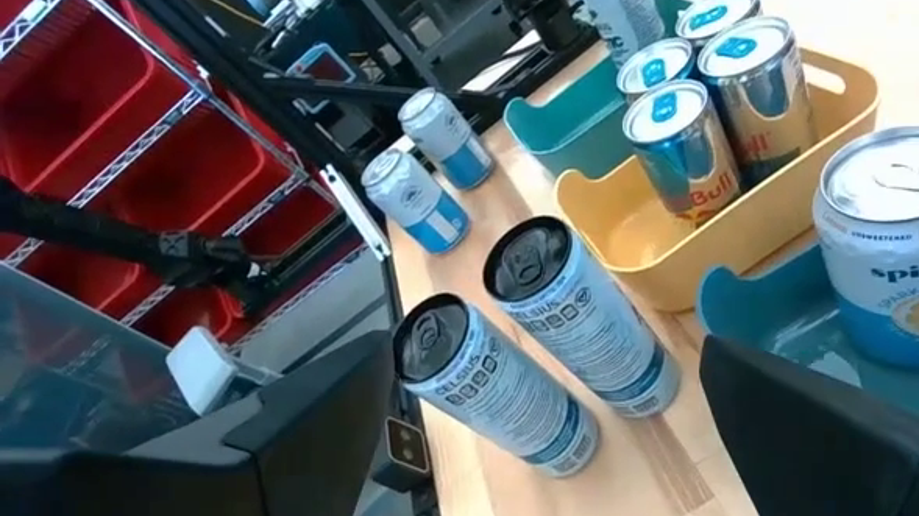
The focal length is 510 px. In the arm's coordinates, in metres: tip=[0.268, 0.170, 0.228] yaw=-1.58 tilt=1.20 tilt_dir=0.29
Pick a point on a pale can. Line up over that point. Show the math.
Pale can: pixel (904, 243)
Spot straight below the gripper: below the image
Error right in the image ≈ 0.090 m
Error up in the image ≈ 0.080 m
Image right, in the arm's axes = (cos(yaw), sin(yaw)) = (cos(-1.58), sin(-1.58)) = (-0.009, -1.000)
Image up, in the arm's axes = (-sin(yaw), cos(yaw)) = (1.000, -0.009)
Move = error right × image right + error up × image up = 0.090 × (-0.009, -1.000) + 0.080 × (1.000, -0.009) = (0.079, -0.091) m
Goal = tip + move = (0.268, 0.170) + (0.079, -0.091) = (0.347, 0.079) m
Length of the move = √(0.079² + (-0.091)²) = 0.121 m
Already lined up (within 0.02 m)? 0.121 ≥ 0.02, so no
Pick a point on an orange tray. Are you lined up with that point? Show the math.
Orange tray: pixel (704, 233)
Spot straight below the gripper: below the image
Error right in the image ≈ 0.018 m
Error up in the image ≈ 0.160 m
Image right, in the arm's axes = (cos(yaw), sin(yaw)) = (cos(-1.58), sin(-1.58)) = (-0.009, -1.000)
Image up, in the arm's axes = (-sin(yaw), cos(yaw)) = (1.000, -0.009)
Move = error right × image right + error up × image up = 0.018 × (-0.009, -1.000) + 0.160 × (1.000, -0.009) = (0.160, -0.019) m
Goal = tip + move = (0.268, 0.170) + (0.160, -0.019) = (0.428, 0.151) m
Length of the move = √(0.160² + (-0.019)²) = 0.161 m
Lined up (within 0.02 m)? 0.161 ≥ 0.02, so no
